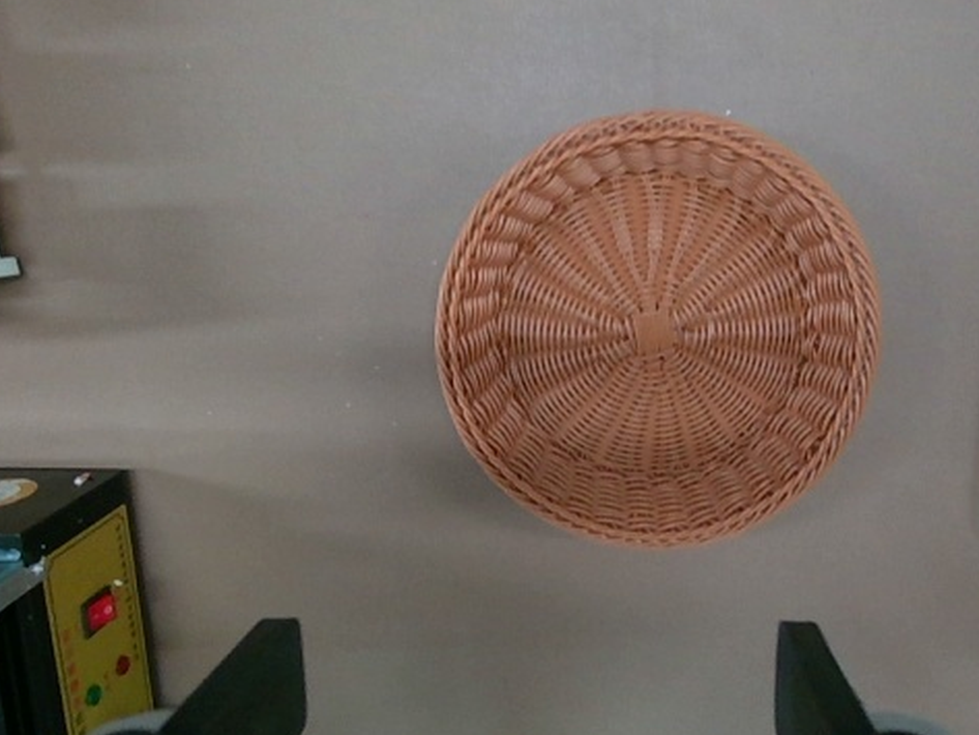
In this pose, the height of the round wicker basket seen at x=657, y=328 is 59 mm.
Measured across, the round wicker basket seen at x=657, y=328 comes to 289 mm.
